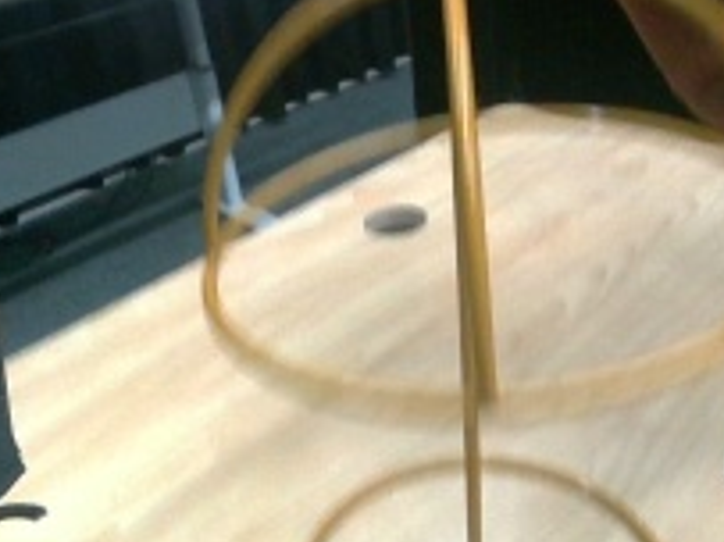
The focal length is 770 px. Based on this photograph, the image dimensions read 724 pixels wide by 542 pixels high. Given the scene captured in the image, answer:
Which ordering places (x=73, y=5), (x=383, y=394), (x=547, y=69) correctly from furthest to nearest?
1. (x=73, y=5)
2. (x=547, y=69)
3. (x=383, y=394)

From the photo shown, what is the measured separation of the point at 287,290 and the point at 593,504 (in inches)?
10.37

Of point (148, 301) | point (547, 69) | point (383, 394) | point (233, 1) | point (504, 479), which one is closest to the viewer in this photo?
point (504, 479)

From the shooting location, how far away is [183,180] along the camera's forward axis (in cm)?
227.2

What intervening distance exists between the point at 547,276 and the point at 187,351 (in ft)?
0.79

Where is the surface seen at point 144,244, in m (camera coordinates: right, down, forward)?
(-0.564, -0.068, 1.957)

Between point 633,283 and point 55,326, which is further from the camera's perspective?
point 55,326

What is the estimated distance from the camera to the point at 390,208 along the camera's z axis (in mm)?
634

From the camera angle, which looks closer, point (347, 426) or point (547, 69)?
point (347, 426)

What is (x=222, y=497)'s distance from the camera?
0.38 metres

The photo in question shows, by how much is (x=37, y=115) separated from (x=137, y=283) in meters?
0.59

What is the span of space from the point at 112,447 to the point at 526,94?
1.42 metres

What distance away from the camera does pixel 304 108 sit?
2654 millimetres

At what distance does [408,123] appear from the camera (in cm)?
237.7

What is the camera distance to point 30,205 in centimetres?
214.9

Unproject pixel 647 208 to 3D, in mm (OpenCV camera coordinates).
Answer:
(204, -44, 579)

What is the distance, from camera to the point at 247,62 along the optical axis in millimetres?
2476

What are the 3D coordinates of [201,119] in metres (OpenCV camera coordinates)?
(-0.401, -0.375, 1.904)

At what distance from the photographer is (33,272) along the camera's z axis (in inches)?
74.41

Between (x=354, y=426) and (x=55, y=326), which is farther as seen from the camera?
(x=55, y=326)

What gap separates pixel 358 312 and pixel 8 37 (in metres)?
1.74

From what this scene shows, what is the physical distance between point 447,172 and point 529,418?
313 mm

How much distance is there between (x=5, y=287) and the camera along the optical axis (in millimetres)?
1844
